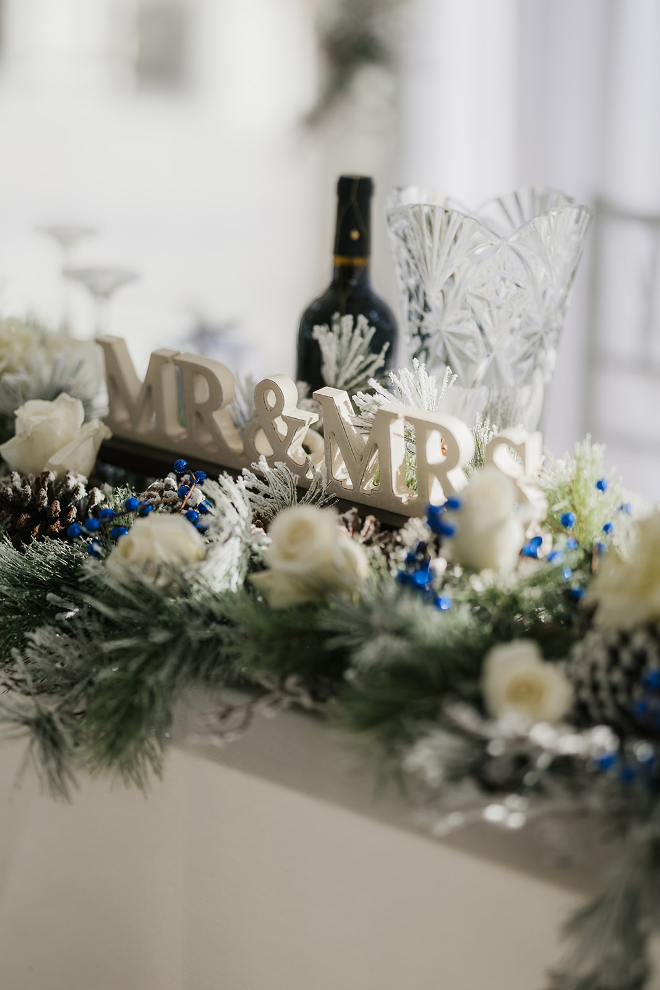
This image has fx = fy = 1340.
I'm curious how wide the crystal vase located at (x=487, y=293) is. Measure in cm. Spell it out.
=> Seventeen centimetres
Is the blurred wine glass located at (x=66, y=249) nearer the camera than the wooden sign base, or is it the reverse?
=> The wooden sign base
